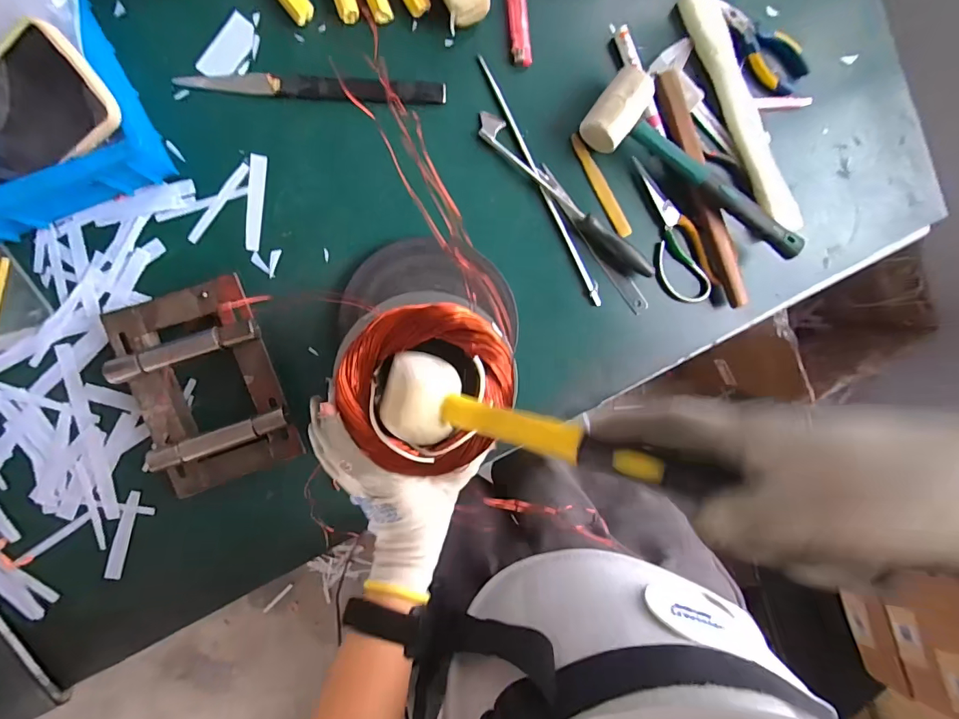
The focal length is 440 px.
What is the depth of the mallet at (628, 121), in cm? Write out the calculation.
Edge pixels: (611, 80), (790, 259)
Real size across the view ≈ 28.7 cm
Size in pixels = √((790 − 611)² + (259 − 80)²) = 253 px
Depth = focal length × real size ÷ size in pixels = 440 × 28.7 ÷ 253 = 49.9 cm
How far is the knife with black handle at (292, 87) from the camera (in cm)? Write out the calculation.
Edge pixels: (171, 80), (445, 94)
Real size across the view ≈ 28.6 cm
Size in pixels = √((445 − 171)² + (94 − 80)²) = 274 px
Depth = focal length × real size ÷ size in pixels = 440 × 28.6 ÷ 274 = 45.9 cm
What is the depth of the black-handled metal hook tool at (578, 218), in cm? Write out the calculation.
Edge pixels: (479, 114), (648, 278)
Real size across the view ≈ 26.6 cm
Size in pixels = √((648 − 479)² + (278 − 114)²) = 235 px
Depth = focal length × real size ÷ size in pixels = 440 × 26.6 ÷ 235 = 49.8 cm
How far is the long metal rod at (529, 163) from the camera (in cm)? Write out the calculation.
Edge pixels: (479, 55), (599, 307)
Real size across the view ≈ 31.6 cm
Size in pixels = √((599 − 479)² + (307 − 55)²) = 279 px
Depth = focal length × real size ÷ size in pixels = 440 × 31.6 ÷ 279 = 49.8 cm
